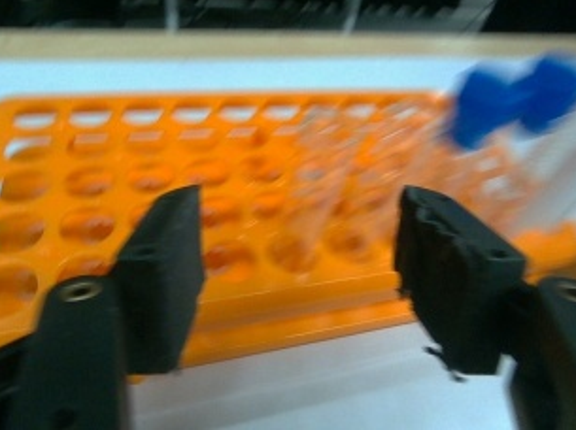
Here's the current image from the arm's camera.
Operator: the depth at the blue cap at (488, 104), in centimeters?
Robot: 10.2 cm
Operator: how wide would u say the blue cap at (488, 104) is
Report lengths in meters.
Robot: 0.014 m
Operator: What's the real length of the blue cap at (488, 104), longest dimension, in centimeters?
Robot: 2.0 cm
